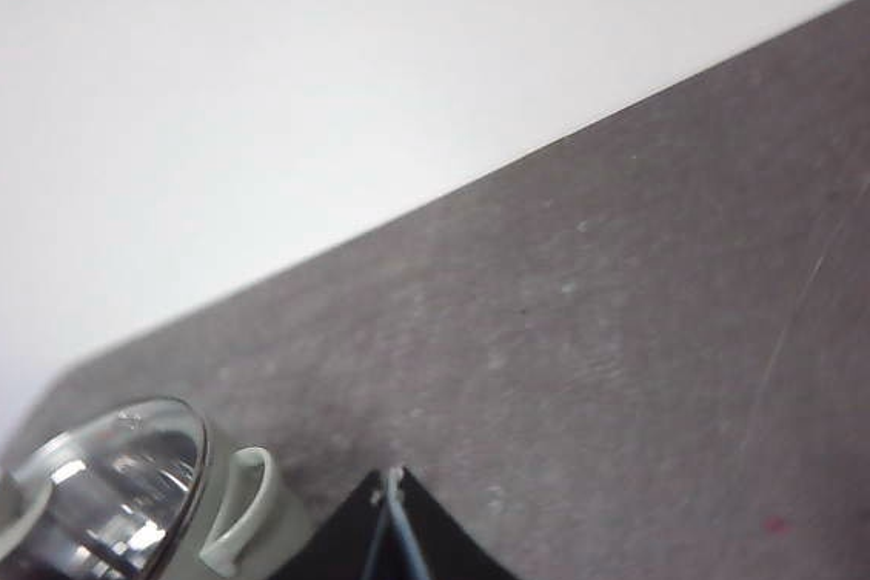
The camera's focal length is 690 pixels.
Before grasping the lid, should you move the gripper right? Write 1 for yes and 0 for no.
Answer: 0
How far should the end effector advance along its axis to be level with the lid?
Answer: roughly 0.300 metres
